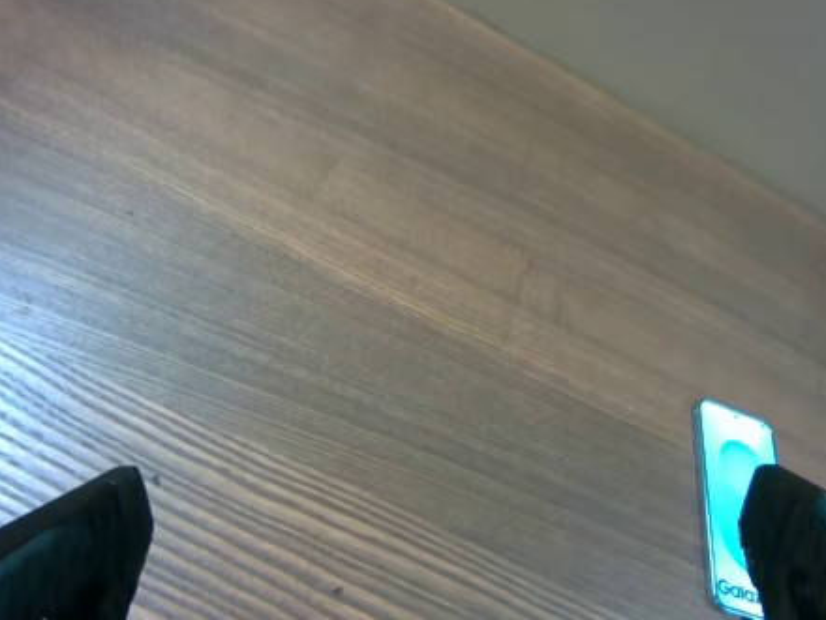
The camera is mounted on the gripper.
Question: if the hand moves 15 inches straight ahead, does it still fall short of the phone
Answer: no

Question: Does the end effector need a leftward or rightward shift to align with the phone?
Answer: right

